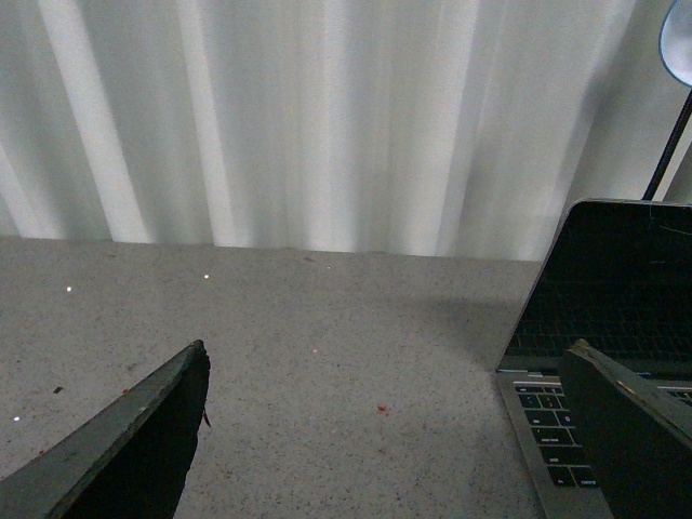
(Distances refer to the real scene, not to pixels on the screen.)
Kindly provide the distance between point <533, 444> and point <556, 114>.
40 centimeters
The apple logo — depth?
No apple logo visible
How much distance separates the camera from point <180, 273>?
57 centimeters
